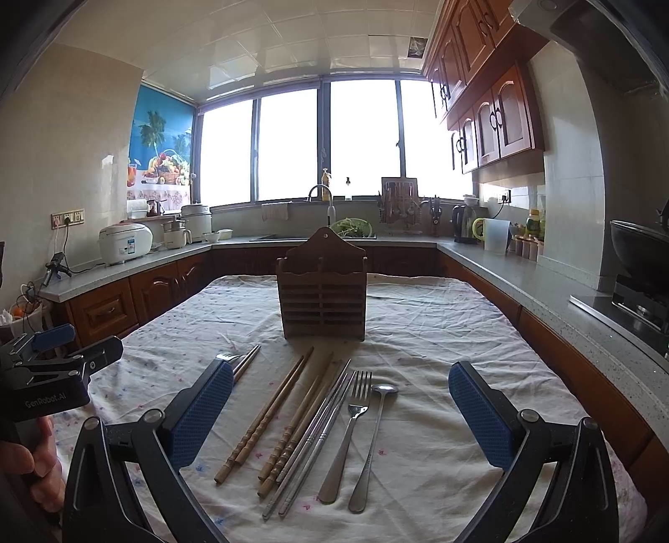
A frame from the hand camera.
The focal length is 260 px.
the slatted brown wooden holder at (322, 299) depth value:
417 millimetres
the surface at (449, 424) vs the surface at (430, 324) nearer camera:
the surface at (449, 424)
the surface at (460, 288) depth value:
651 millimetres
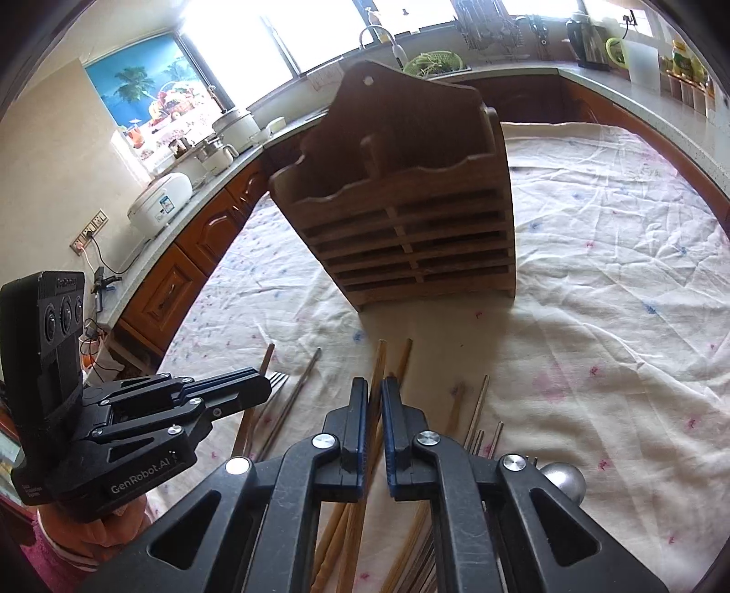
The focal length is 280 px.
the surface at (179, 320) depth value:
897 millimetres
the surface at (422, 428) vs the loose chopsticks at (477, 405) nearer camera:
the surface at (422, 428)
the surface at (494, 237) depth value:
163 millimetres
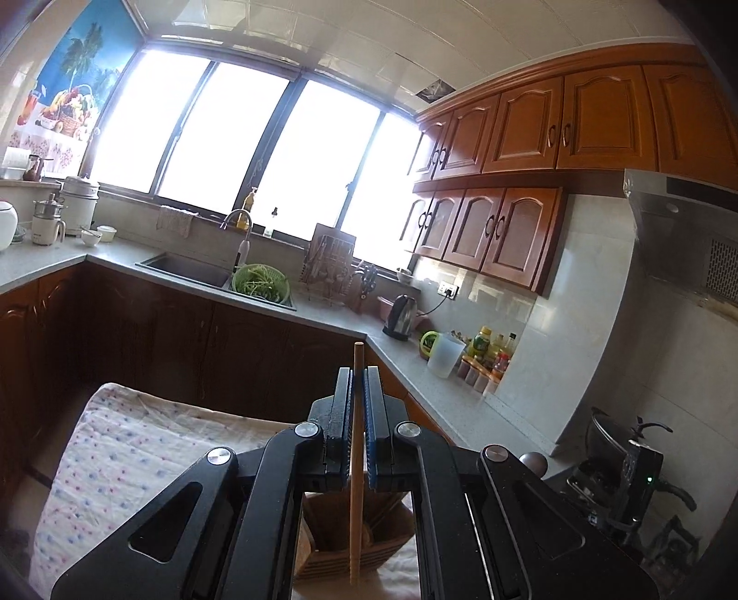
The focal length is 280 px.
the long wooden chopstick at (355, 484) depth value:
107 millimetres
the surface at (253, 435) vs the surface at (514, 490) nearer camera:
the surface at (514, 490)
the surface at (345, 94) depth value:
1666 millimetres
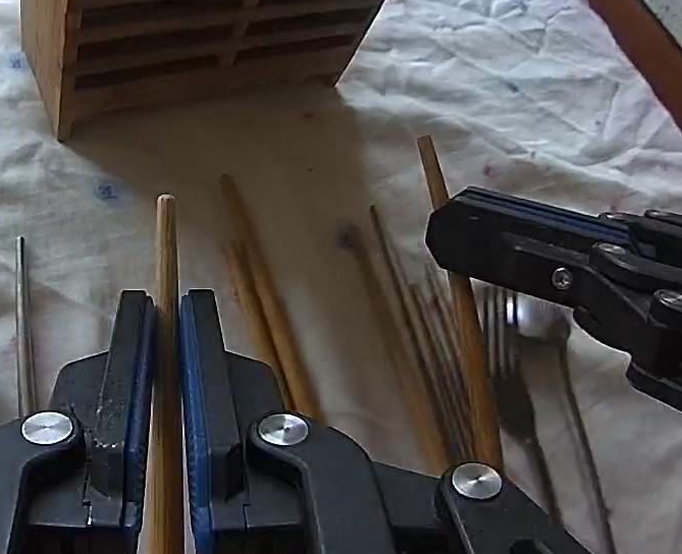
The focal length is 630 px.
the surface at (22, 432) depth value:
77 millimetres
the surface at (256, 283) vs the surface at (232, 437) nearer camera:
the surface at (232, 437)
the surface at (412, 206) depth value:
276 millimetres
